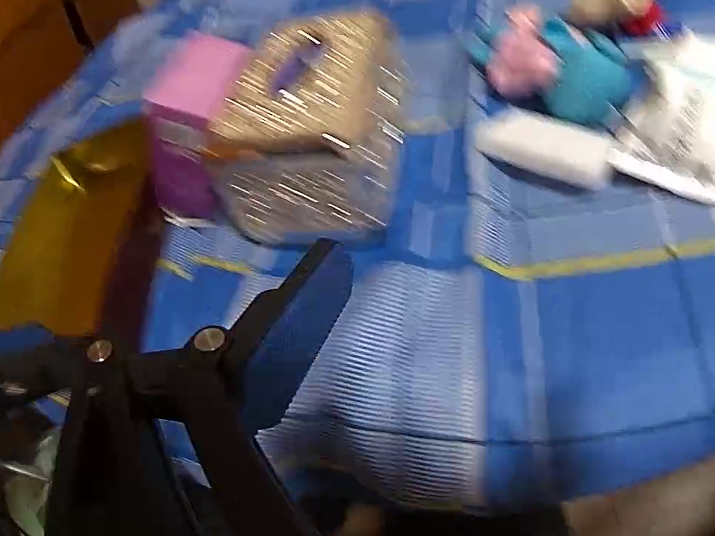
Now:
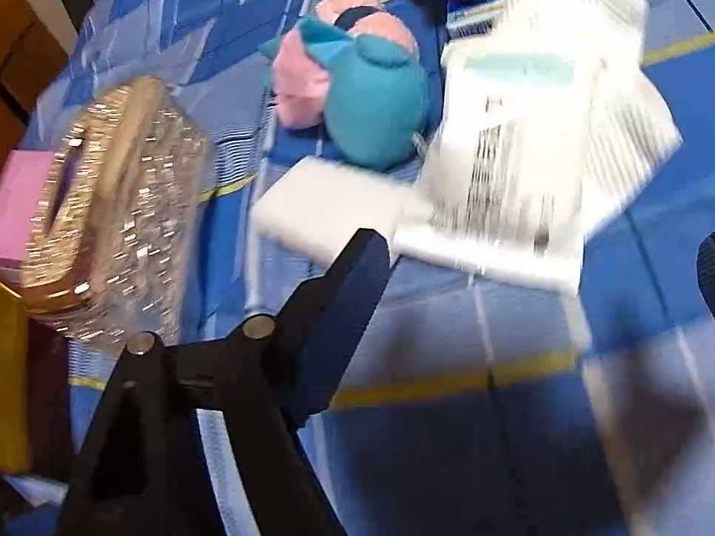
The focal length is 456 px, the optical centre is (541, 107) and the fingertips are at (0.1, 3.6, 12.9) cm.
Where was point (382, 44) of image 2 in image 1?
[612, 45]
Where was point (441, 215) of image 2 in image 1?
[648, 151]
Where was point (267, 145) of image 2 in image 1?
[478, 99]
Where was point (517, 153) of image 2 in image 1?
[703, 122]
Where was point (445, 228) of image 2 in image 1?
[647, 159]
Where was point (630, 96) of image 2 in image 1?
out of view
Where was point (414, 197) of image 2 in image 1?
[616, 141]
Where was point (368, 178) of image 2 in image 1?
[575, 126]
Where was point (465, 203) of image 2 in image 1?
[669, 145]
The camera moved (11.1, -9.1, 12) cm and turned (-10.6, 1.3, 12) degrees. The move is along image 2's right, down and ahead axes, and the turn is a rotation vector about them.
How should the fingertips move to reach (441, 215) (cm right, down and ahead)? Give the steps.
Match in image 1: (648, 151)
Lens distortion: small
Without the rotation = (648, 151) rotated by (10.6, -1.3, -12) degrees = (636, 45)
Parallax in x = 636 − 441 = 195 px
Pixels from centre = 636 − 541 = 95 px
Depth = (focal length × move right − pixels from centre × move ahead) / parallax = (456 × 11.1 − 95 × 12) / 195 = (5061.6 − 1140) / 195 = 3921.6 / 195 = 20.1 cm
Right of the camera ≈ -4.6 cm
Down from the camera ≈ 4.9 cm
From the fingertips = (right, down, depth) − fingertips = (-4.6, 4.9, 20.1) − (0.1, 3.6, 12.9) = (-4.7, 1.3, 7.2) cm
Between the fingers? no
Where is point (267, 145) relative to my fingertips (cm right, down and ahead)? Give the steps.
Match in image 1: (478, 99)
Lens distortion: too large to triangulate
Depth by eye ≈ 25.9 cm
Right of the camera ≈ -17.9 cm
Down from the camera ≈ 2.5 cm
From the fingertips = (right, down, depth) − fingertips = (-17.9, 2.5, 25.9) − (0.1, 3.6, 12.9) = (-18.0, -1.1, 13.0) cm
Between the fingers? no
